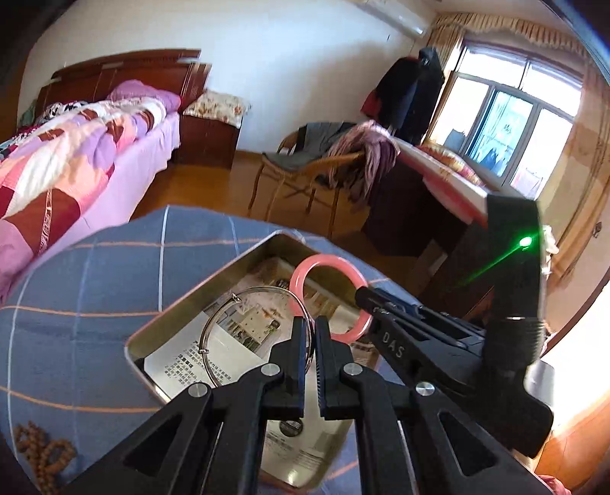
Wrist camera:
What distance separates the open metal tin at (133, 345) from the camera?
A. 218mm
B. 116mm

B. 116mm

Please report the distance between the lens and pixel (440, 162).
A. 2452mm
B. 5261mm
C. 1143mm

C. 1143mm

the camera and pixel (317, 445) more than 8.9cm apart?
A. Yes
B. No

A. Yes

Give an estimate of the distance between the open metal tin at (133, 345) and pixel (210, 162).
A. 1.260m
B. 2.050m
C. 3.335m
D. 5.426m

B. 2.050m

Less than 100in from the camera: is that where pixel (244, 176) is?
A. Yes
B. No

A. Yes

